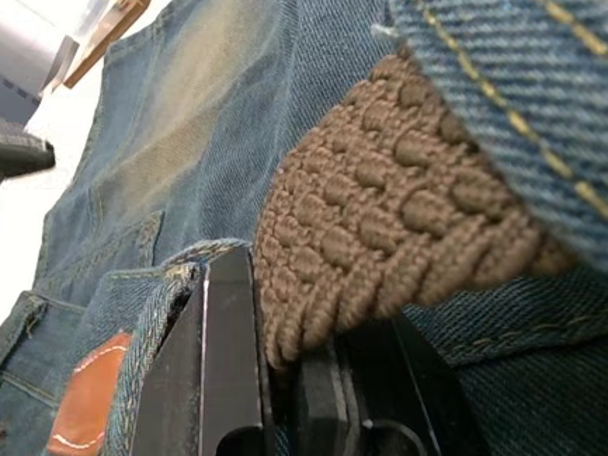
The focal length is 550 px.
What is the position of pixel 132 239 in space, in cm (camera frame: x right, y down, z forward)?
(-7.7, 0.5, 24.2)

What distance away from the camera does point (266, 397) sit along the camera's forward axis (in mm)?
60

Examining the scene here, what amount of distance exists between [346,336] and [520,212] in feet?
0.08

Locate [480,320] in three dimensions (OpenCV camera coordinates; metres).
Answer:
(0.028, 0.015, 0.089)

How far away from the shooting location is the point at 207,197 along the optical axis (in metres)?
0.19

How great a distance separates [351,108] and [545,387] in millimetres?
49

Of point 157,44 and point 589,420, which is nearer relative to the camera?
point 589,420

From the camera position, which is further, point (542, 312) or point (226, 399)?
point (542, 312)

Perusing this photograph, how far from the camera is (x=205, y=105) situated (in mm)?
264

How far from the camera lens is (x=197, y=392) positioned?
60 mm

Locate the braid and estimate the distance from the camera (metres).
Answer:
(393, 202), 0.060 metres

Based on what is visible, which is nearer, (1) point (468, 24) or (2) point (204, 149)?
(1) point (468, 24)

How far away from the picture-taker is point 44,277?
33.3 centimetres

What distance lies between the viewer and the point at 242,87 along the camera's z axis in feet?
0.74

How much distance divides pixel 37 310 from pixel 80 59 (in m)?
0.47

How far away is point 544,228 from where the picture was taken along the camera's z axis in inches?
2.11

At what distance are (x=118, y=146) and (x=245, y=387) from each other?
0.34 m

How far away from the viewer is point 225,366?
0.06m
